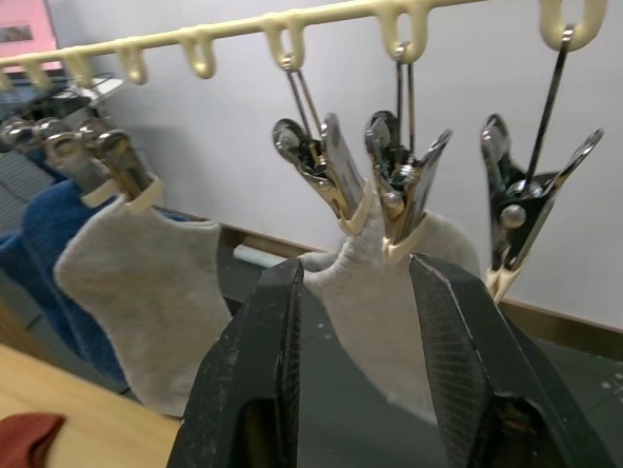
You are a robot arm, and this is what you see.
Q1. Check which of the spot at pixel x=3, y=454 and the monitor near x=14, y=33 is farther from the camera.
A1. Farther: the monitor near x=14, y=33

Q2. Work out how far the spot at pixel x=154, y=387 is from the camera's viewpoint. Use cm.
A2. That's 29 centimeters.

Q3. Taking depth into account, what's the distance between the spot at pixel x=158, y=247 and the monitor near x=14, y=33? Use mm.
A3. Close to 1279 millimeters.

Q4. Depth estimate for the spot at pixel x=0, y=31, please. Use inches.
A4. That's 45 inches.

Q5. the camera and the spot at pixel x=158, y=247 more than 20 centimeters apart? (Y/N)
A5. Y

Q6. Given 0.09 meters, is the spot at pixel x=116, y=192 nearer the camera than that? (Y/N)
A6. N

